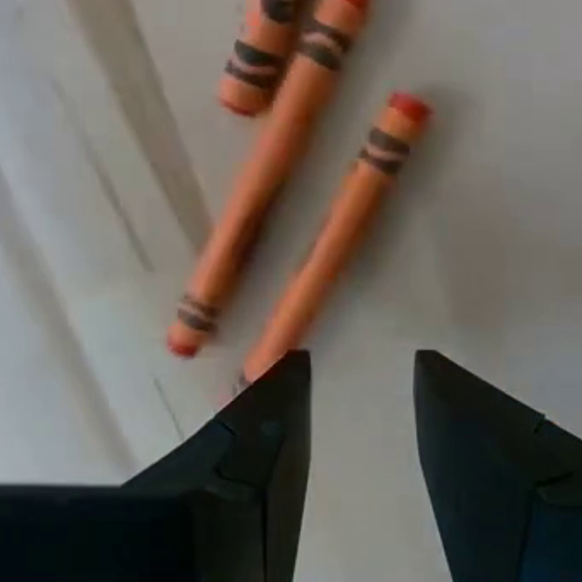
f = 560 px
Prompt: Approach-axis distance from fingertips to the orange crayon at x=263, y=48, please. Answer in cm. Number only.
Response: 1.0

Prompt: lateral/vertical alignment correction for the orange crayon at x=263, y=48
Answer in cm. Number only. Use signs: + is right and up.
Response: [-2.0, 6.1]

